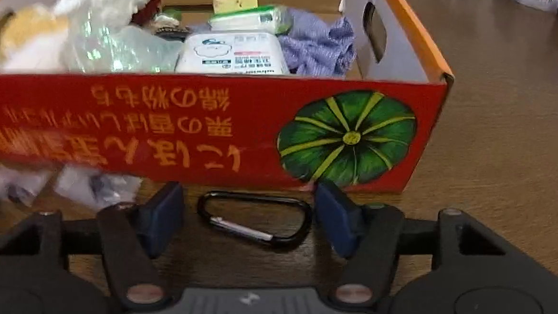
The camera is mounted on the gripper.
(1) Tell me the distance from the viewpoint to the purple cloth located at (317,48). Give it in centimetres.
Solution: 22.2 centimetres.
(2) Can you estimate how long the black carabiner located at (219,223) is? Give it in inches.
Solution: 2.1 inches.
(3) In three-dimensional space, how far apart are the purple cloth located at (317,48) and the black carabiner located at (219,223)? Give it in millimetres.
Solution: 125 millimetres.
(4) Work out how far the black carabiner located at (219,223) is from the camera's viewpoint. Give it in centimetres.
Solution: 15.7 centimetres.
